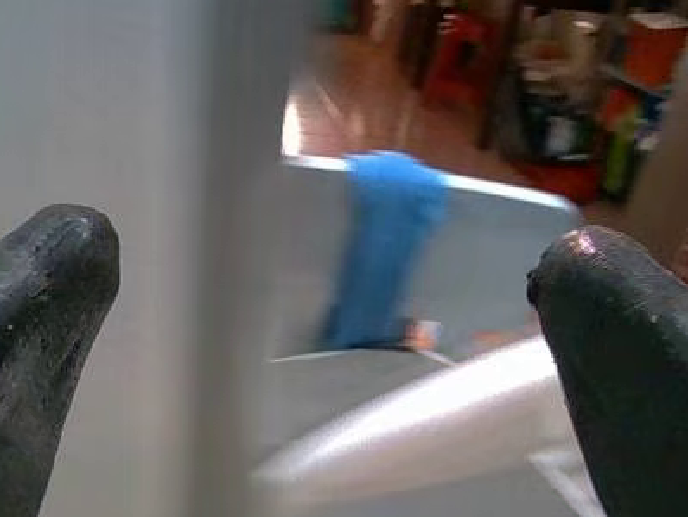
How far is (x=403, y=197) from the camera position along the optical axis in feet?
2.466

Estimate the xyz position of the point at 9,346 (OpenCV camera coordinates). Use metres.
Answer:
(-0.033, 0.009, 0.066)

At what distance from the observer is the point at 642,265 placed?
88mm

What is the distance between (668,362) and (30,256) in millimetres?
70

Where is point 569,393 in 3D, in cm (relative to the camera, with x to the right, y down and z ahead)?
(3.0, 1.8, 9.7)

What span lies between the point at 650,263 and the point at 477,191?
2.231ft

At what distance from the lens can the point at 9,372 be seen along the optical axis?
0.066 metres

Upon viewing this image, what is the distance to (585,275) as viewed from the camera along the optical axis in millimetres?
92

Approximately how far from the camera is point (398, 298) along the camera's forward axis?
80.2 cm

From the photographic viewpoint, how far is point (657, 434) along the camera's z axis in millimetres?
77

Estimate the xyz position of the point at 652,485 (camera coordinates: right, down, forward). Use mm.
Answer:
(33, 24, 79)

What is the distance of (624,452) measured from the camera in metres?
0.083

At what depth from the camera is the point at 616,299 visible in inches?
3.35

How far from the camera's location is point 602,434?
8.8cm
